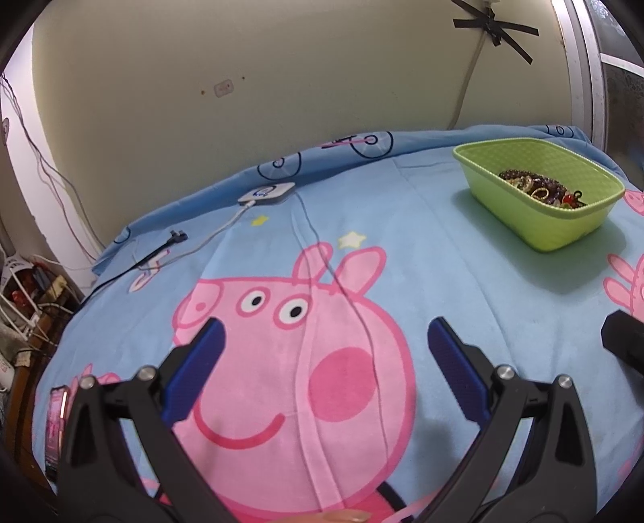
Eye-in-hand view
Q: Estimate, in the real 3D scene, the distance from point [285, 112] to point [475, 143]. No need to be exact.
A: 11 inches
Q: How far back from the lens is point [475, 143]? No need to be exact.
A: 9 inches
Q: Which is closer: point [186, 362], point [479, 246]?
A: point [186, 362]
Q: Work out how far point [151, 364] is from the camera's viewpoint. No need to be exact.
A: 7 inches
Q: Which is farther away in this picture, point [488, 229] or point [209, 157]?
A: point [209, 157]
Q: how far is it point [479, 246] to point [488, 229]
No need to be exact.
A: 1 inch
Q: Give me the range from the camera to point [285, 112]. No need to be exact.
A: 14 inches
